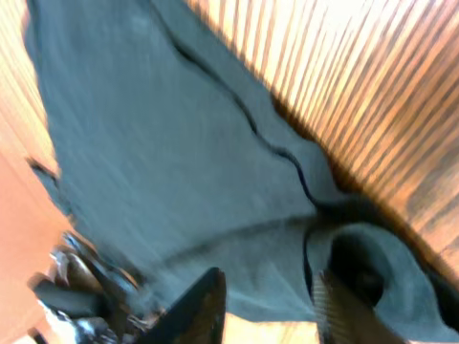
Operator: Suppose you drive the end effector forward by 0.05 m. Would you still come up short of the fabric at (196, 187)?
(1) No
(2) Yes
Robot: (2)
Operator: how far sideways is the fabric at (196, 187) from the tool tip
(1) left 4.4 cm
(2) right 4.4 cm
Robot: (1)
